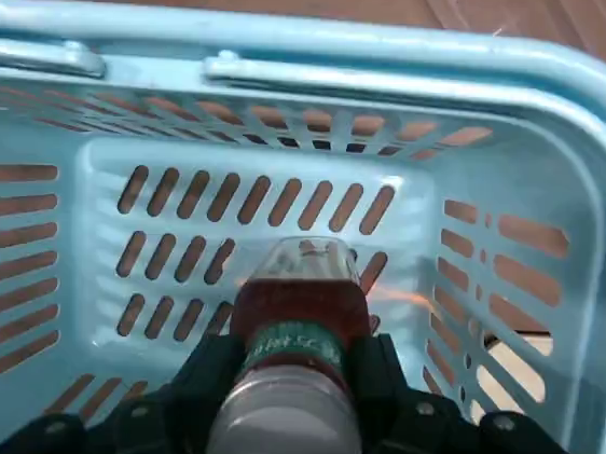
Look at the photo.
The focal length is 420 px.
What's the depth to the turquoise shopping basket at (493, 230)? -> Estimated at 201 mm.
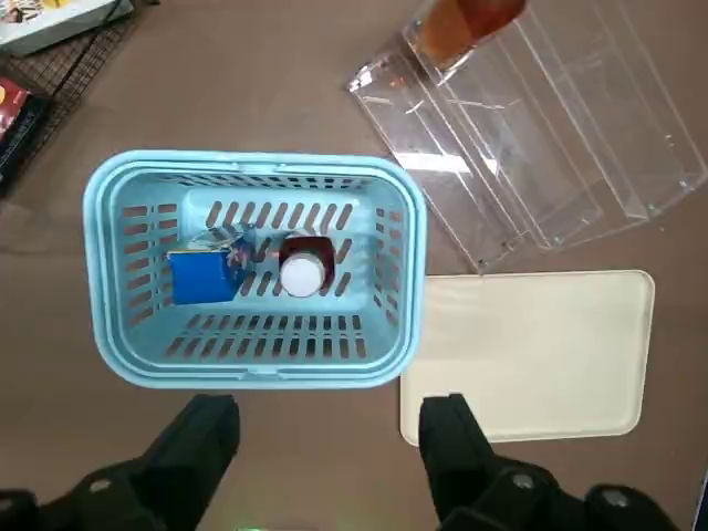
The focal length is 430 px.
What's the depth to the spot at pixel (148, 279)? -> Estimated at 485 mm.
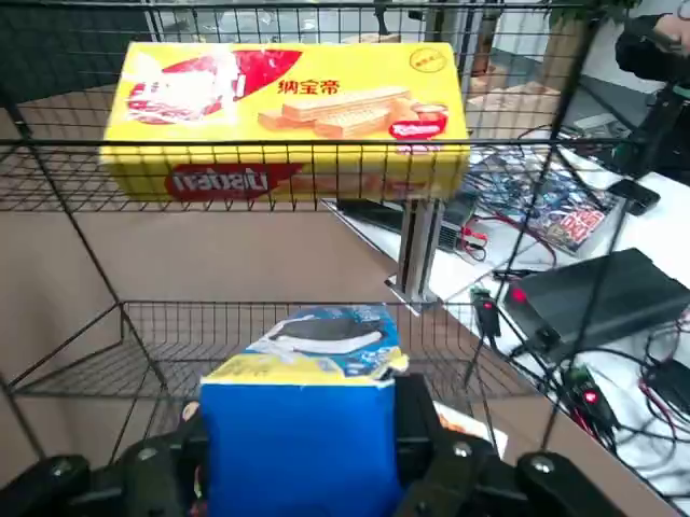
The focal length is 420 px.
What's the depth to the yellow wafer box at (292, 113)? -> Estimated at 233 mm.
